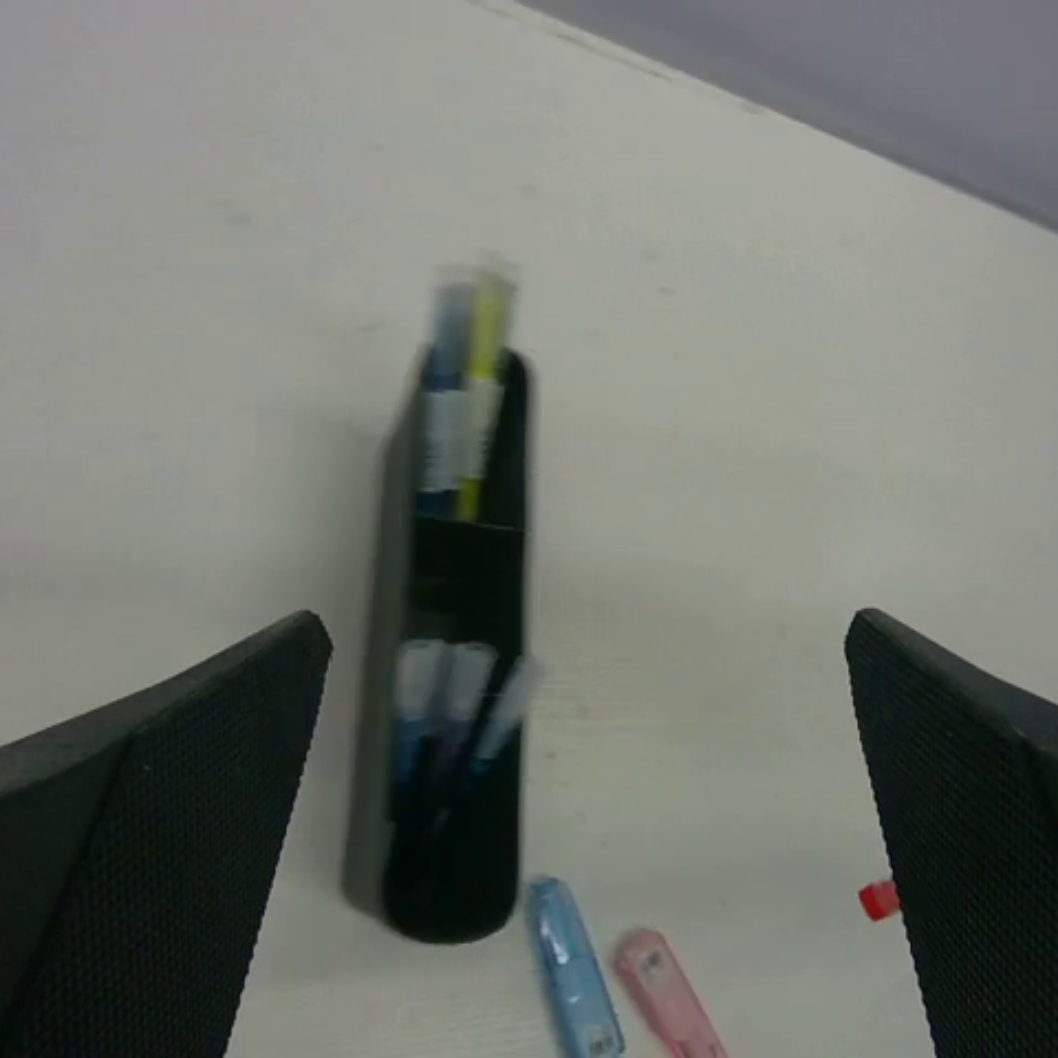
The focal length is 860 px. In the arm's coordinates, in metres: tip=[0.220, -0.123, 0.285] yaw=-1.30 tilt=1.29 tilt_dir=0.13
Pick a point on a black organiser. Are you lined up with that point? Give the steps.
Black organiser: at (450, 578)
Going straight down, the gripper lands at: (321, 823)
Gap right in the picture ≈ 0.035 m
Gap up in the picture ≈ 0.103 m
Picture right, in the arm's axes = (cos(yaw), sin(yaw)) = (cos(-1.30), sin(-1.30)) = (0.267, -0.964)
Picture up, in the arm's axes = (-sin(yaw), cos(yaw)) = (0.964, 0.267)
Move = gap right × picture right + gap up × picture up = 0.035 × (0.267, -0.964) + 0.103 × (0.964, 0.267) = (0.109, -0.006) m
Goal = tip + move = (0.220, -0.123) + (0.109, -0.006) = (0.329, -0.129) m
Length of the move = √(0.109² + (-0.006)²) = 0.109 m
Lined up (within 0.02 m)? 0.109 ≥ 0.02, so no
